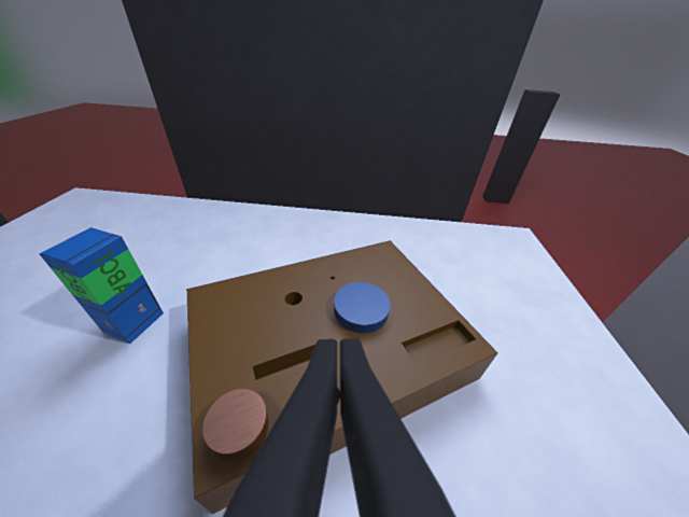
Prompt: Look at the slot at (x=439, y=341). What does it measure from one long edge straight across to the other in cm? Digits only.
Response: 2.0

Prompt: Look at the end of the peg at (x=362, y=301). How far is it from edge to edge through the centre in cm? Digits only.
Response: 4.5

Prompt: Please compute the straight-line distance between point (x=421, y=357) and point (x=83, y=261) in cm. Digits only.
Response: 24.6

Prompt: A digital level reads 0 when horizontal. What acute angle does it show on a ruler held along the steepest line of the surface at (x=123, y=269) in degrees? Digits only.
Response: 90

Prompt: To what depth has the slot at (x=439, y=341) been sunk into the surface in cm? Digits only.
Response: 0.9

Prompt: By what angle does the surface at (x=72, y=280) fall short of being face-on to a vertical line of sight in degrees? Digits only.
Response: 90

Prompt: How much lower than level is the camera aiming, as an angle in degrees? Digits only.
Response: 39

